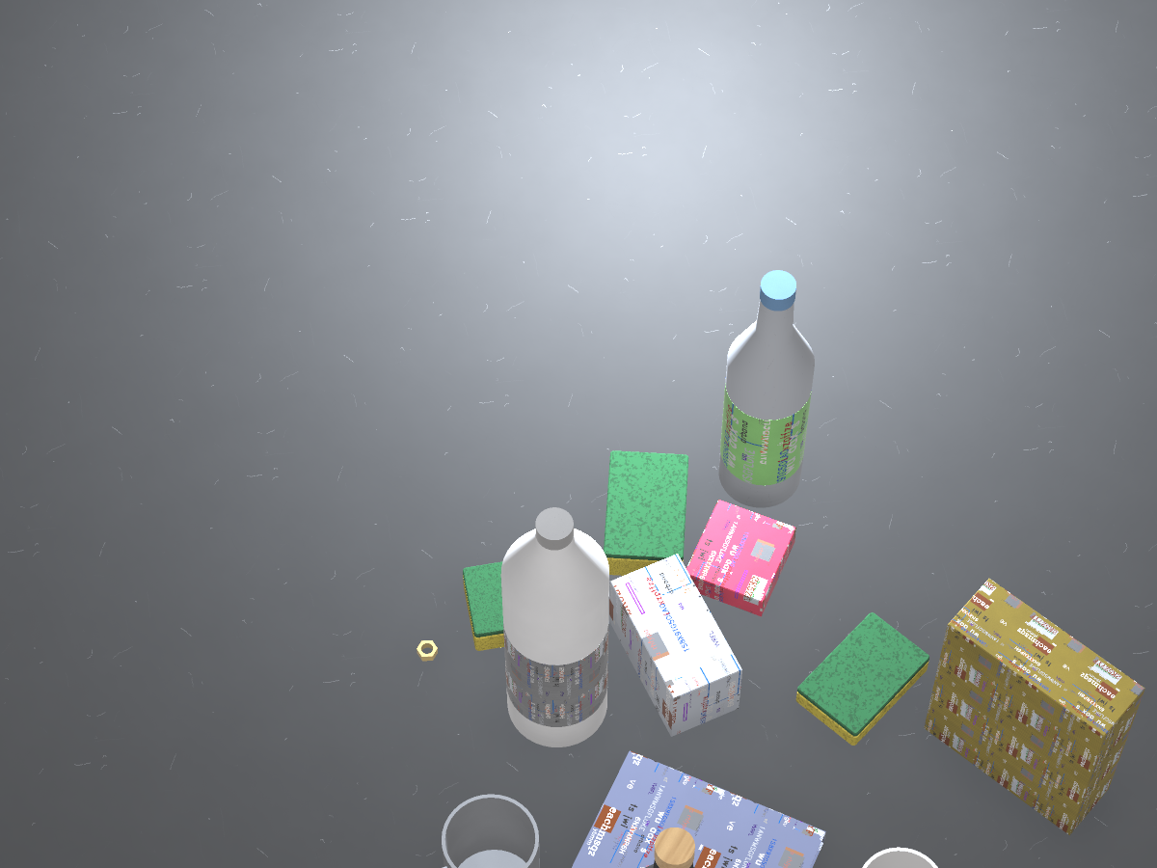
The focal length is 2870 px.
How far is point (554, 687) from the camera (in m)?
2.400
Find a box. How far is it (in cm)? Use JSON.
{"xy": [740, 556], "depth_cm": 256.7}
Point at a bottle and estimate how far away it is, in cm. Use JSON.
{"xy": [555, 632], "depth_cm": 231.8}
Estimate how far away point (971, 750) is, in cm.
247.2
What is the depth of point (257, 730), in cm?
250.7
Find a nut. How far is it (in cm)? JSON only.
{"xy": [427, 645], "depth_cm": 254.7}
